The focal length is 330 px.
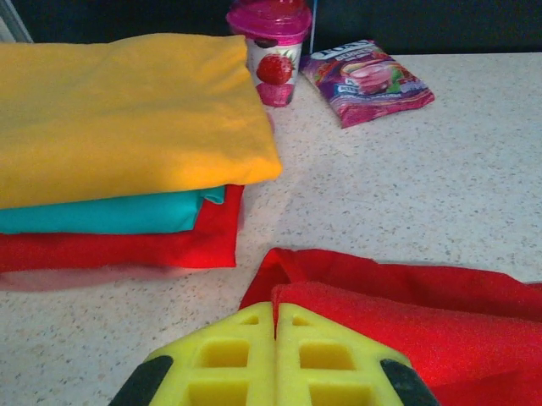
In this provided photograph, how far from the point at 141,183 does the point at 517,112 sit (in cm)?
45.8

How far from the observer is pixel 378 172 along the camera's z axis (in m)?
0.351

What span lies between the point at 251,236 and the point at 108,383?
0.502 feet

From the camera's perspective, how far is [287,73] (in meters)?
0.378

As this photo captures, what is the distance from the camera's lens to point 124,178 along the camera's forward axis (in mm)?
211

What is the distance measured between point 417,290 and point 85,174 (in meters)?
0.253

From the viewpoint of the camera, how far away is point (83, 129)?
215 mm

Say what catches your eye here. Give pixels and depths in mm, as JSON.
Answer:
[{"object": "purple packet", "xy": [367, 81], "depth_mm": 413}]

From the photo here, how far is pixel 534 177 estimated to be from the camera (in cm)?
34.6

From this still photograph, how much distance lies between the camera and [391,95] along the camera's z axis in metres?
0.404

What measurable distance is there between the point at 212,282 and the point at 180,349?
0.212 m

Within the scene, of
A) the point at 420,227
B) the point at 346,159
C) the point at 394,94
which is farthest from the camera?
the point at 394,94

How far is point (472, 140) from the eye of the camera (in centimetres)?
38.1

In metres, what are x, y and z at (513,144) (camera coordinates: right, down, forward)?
(0.281, -0.068, 0.378)

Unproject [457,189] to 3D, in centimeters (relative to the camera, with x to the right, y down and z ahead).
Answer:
(19.1, -1.3, 33.5)

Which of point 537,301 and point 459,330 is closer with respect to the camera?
point 459,330

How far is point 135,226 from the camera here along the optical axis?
0.233 metres

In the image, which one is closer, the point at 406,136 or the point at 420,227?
the point at 420,227
